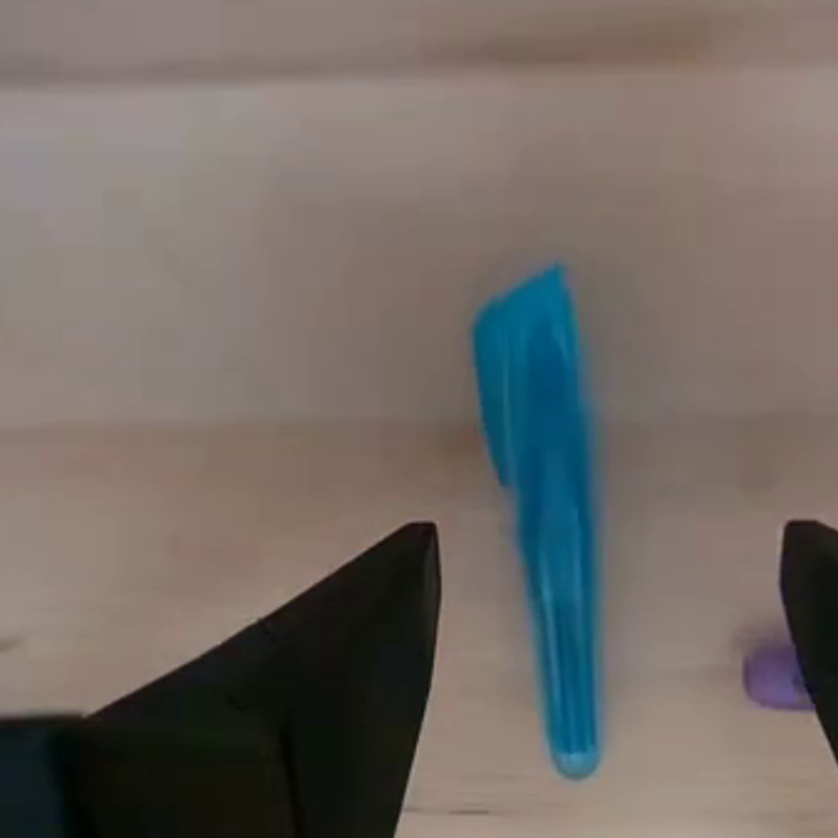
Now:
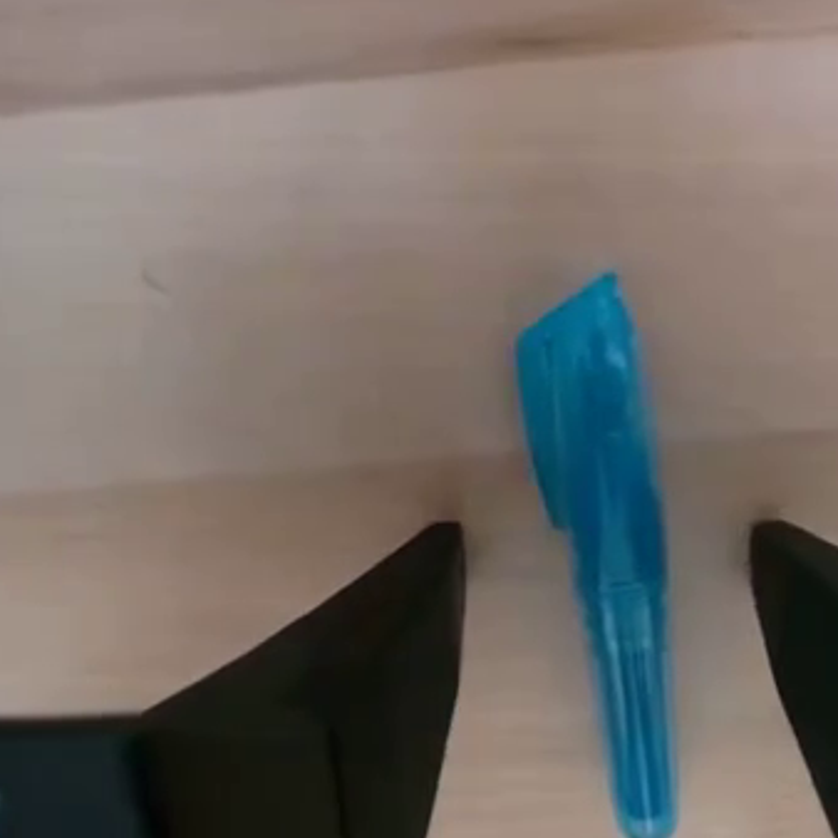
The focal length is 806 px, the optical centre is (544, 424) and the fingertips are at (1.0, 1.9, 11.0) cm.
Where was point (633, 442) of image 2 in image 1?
[572, 416]
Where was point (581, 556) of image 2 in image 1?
[523, 512]
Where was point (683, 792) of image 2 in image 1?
[608, 729]
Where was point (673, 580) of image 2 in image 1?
[604, 539]
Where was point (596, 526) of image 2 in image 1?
[538, 488]
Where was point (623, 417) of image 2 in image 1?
[564, 394]
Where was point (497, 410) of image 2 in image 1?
[462, 378]
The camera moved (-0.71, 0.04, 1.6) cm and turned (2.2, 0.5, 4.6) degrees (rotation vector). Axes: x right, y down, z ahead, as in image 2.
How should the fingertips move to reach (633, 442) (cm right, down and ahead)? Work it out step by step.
Match in image 1: (572, 416)
Lens distortion: small
Corrected for the turn = (572, 416) rotated by (-2.2, -0.5, -4.6) degrees = (565, 445)
Disparity in x = 565 - 633 = -68 px
Pixels from centre = 565 - 544 = 21 px
Depth = (focal length * move right - pixels from centre * move ahead) / disparity = (806 * (-0.71) - 21 * 1.6) / (-68) = (-572.26 - 33.6) / (-68) = -605.86 / (-68) = 8.9 cm
Right of the camera = (x - centre x) * depth / focal length = (633 - 544) * 8.9 / 806 = 1.0 cm
Down from the camera = (y - centre y) * depth / focal length = (442 - 424) * 8.9 / 806 = 0.2 cm
From the fingertips = (right, down, depth) - fingertips = (1.0, 0.2, 8.9) - (1.0, 1.9, 11.0) = (0.0, -1.7, -2.1) cm
Would closing now pinch that exact spot? no
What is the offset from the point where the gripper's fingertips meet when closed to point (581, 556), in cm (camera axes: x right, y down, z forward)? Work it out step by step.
Match in image 1: (523, 512)
Lens distortion: small
Corrected for the turn = (523, 512) rotated by (-2.2, -0.5, -4.6) degrees = (524, 545)
Disparity in x = 524 - 581 = -57 px
Pixels from centre = 524 - 544 = -20 px
Depth = (focal length * move right - pixels from centre * move ahead) / disparity = (806 * (-0.71) - (-20) * 1.6) / (-57) = (-572.26 - (-32)) / (-57) = -540.26 / (-57) = 9.5 cm
Right of the camera = (x - centre x) * depth / focal length = (581 - 544) * 9.5 / 806 = 0.4 cm
Down from the camera = (y - centre y) * depth / focal length = (556 - 424) * 9.5 / 806 = 1.6 cm
From the fingertips = (right, down, depth) - fingertips = (0.4, 1.6, 9.5) - (1.0, 1.9, 11.0) = (-0.6, -0.3, -1.5) cm
Would closing now pinch that exact spot? yes
